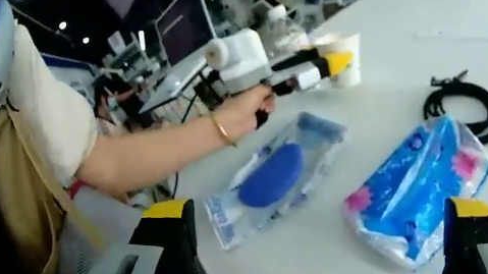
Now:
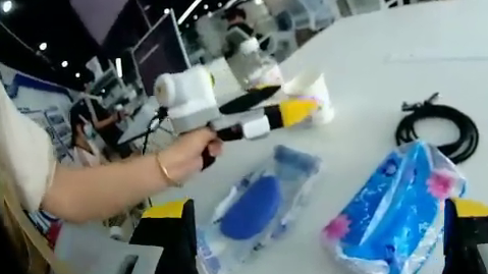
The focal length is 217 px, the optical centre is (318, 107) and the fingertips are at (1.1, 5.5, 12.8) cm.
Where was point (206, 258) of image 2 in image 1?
[221, 225]
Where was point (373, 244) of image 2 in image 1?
[394, 220]
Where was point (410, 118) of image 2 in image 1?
[438, 93]
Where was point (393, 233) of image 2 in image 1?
[415, 209]
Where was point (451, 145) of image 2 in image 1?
[479, 124]
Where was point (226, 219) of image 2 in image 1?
[245, 186]
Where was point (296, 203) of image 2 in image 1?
[318, 172]
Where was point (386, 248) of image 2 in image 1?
[407, 224]
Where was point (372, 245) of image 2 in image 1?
[393, 221]
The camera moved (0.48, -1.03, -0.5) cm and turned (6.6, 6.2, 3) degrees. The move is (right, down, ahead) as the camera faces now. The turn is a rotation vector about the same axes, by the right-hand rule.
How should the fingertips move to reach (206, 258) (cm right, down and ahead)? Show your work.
Same point in image 1: (221, 225)
Lens distortion: too large to triangulate
Depth by eye ~ 19.4 cm
Right of the camera ~ -14.0 cm
Down from the camera ~ 18.8 cm
Offset = (right, down, depth) - fingertips = (-14.0, 18.8, 19.4) - (1.1, 5.5, 12.8) = (-15.1, 13.3, 6.6) cm
Between the fingers? no
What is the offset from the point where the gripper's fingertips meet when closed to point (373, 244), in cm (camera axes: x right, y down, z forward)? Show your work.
Same point in image 1: (394, 220)
Lens distortion: too large to triangulate
Depth by eye ~ 14.9 cm
Right of the camera ~ 4.6 cm
Down from the camera ~ 11.4 cm
Offset = (right, down, depth) - fingertips = (4.6, 11.4, 14.9) - (1.1, 5.5, 12.8) = (3.5, 5.9, 2.1) cm
Between the fingers? no
